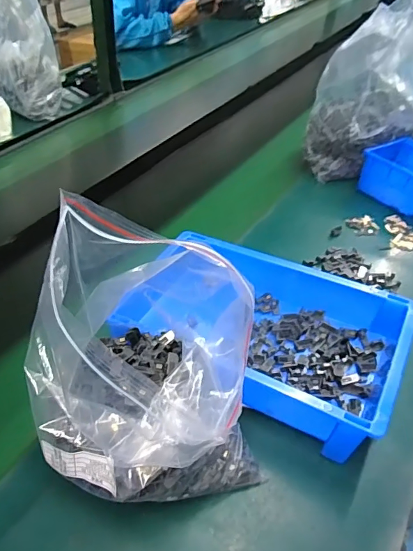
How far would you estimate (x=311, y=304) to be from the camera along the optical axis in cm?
59.7

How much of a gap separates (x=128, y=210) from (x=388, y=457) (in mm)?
1136

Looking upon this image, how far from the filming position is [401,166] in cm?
88.4

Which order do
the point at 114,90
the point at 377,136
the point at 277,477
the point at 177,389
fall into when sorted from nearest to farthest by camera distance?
the point at 177,389 → the point at 277,477 → the point at 377,136 → the point at 114,90

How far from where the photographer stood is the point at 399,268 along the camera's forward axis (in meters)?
0.732

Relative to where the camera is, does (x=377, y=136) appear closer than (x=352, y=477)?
No

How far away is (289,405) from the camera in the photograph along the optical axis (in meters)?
0.448

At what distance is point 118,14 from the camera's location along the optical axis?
1.787m

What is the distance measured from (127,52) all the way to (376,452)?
5.718 ft

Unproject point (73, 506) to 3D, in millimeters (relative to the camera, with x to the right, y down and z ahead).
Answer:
(-124, 218, 359)

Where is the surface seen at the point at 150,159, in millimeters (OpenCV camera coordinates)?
(-133, -243, 1007)

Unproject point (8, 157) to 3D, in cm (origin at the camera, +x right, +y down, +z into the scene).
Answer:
(-52.1, -29.8, 113.4)

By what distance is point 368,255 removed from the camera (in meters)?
0.740

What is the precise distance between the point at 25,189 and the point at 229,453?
3.354 feet

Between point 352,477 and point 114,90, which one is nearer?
point 352,477

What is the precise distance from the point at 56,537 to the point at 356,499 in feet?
0.952

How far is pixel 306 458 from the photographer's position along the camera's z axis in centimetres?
44.1

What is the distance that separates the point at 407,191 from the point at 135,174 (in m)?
0.528

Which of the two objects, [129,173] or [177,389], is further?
[129,173]

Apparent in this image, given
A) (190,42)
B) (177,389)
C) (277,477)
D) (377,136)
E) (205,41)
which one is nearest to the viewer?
(177,389)

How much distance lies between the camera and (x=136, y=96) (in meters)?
1.505

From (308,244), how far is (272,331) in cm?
25.5

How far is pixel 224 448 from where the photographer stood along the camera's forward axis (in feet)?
1.262
